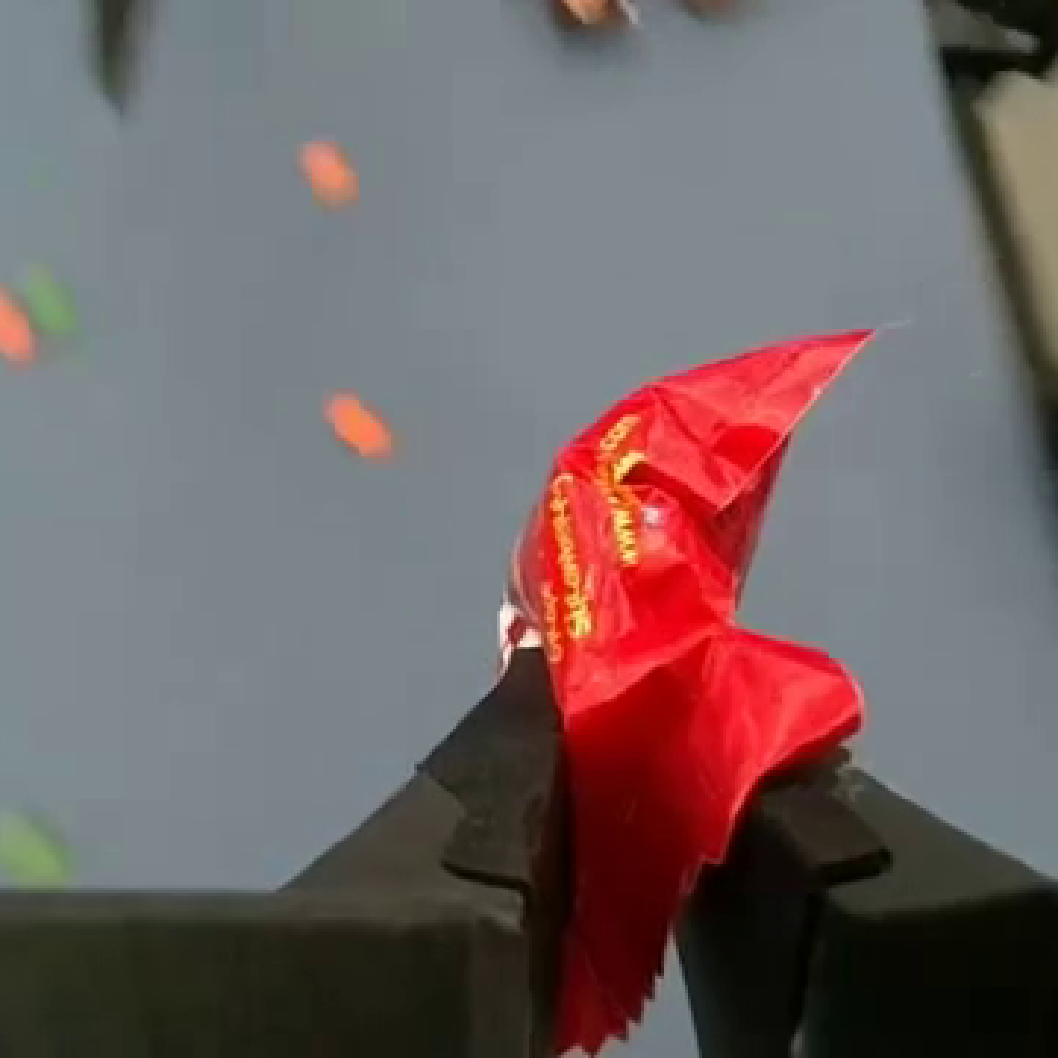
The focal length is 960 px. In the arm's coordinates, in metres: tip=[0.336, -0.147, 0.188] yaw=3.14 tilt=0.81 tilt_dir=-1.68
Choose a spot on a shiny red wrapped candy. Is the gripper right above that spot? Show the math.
Shiny red wrapped candy: at (662, 636)
Where the gripper would land: (595, 703)
Offset right in the picture ≈ 0.000 m
Offset up in the picture ≈ -0.002 m
Picture right, in the arm's axes = (cos(yaw), sin(yaw)) = (cos(3.14), sin(3.14)) = (-1.000, 0.002)
Picture up, in the arm's axes = (-sin(yaw), cos(yaw)) = (-0.002, -1.000)
Move = offset right × picture right + offset up × picture up = 0.000 × (-1.000, 0.002) + (-0.002) × (-0.002, -1.000) = (0.000, 0.002) m
Goal = tip + move = (0.336, -0.147) + (0.000, 0.002) = (0.336, -0.145) m
Length of the move = √(0.000² + 0.002²) = 0.002 m
Lined up (within 0.02 m)? 0.002 < 0.02, so yes
